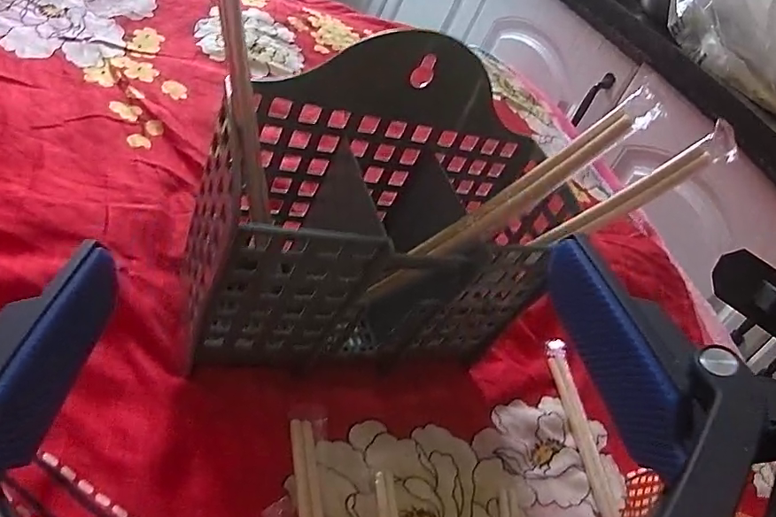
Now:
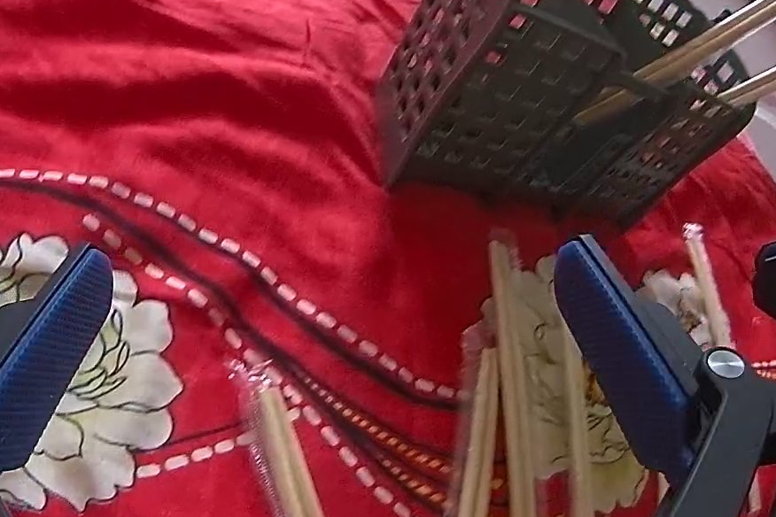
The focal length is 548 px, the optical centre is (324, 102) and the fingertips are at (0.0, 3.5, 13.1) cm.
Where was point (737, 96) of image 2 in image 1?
[557, 238]
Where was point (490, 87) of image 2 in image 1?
[252, 290]
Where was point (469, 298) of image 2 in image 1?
[269, 478]
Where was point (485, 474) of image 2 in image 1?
out of view
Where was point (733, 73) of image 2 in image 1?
[562, 206]
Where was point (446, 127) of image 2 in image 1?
[222, 323]
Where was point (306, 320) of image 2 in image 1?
[103, 512]
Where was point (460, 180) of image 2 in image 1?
[259, 359]
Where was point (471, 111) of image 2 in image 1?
[242, 309]
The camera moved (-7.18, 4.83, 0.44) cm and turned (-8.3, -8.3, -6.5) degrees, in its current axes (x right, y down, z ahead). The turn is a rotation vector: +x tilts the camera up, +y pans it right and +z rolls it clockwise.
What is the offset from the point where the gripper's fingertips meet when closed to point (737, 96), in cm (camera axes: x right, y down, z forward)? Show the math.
Match in image 1: (557, 238)
Lens distortion: too large to triangulate
Depth by eye ≈ 23.0 cm
Right of the camera ≈ 21.9 cm
Down from the camera ≈ -0.3 cm
From the fingertips = (right, down, depth) − fingertips = (21.9, -0.3, 23.0) − (0.0, 3.5, 13.1) = (21.9, -3.8, 9.9) cm
Would closing now pinch that exact spot? no
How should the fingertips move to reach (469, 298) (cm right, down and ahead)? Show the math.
Match in image 1: (269, 478)
Lens distortion: too large to triangulate
Depth by eye ≈ 21.6 cm
Right of the camera ≈ 6.1 cm
Down from the camera ≈ 8.3 cm
From the fingertips = (right, down, depth) − fingertips = (6.1, 8.3, 21.6) − (0.0, 3.5, 13.1) = (6.1, 4.8, 8.5) cm
Would closing now pinch that exact spot? no
